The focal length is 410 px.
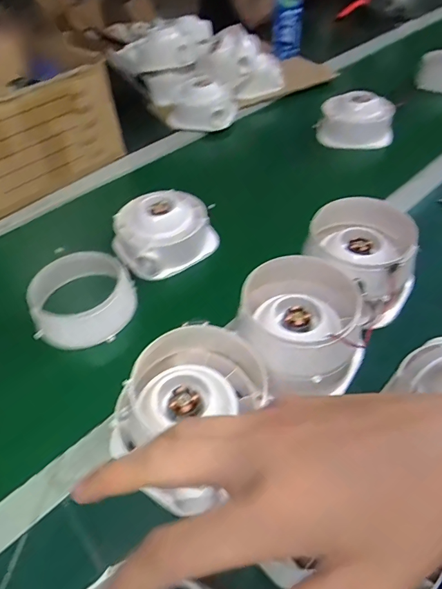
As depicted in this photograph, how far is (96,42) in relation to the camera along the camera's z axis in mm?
1768

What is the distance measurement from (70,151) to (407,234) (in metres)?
0.565

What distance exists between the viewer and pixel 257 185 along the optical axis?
2.865 ft

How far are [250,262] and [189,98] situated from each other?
0.374m

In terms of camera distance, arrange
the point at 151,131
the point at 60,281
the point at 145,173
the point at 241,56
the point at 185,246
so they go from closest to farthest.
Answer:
the point at 60,281
the point at 185,246
the point at 145,173
the point at 241,56
the point at 151,131

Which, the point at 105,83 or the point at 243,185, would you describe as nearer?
the point at 105,83

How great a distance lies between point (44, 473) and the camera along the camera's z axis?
1.324 ft

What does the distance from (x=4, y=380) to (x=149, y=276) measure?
0.231 m

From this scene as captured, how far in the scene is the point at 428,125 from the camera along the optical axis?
0.894 meters

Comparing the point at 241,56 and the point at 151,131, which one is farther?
the point at 151,131

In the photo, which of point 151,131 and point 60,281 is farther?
point 151,131

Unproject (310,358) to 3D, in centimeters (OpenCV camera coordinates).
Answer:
(8.8, 6.3, 40.5)

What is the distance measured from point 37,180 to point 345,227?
19.94 inches

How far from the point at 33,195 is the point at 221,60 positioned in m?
0.469

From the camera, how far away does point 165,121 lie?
2.852 feet

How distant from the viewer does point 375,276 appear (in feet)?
1.417

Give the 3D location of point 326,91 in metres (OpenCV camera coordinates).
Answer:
(0.266, -0.508, 1.038)

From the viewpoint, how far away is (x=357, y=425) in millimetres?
164

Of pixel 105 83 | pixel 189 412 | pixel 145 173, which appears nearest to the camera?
pixel 189 412

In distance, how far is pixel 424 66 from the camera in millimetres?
905

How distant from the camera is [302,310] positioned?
43.2 centimetres

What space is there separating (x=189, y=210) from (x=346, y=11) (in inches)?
41.78

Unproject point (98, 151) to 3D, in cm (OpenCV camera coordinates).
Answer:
(-22.5, -26.3, 75.9)
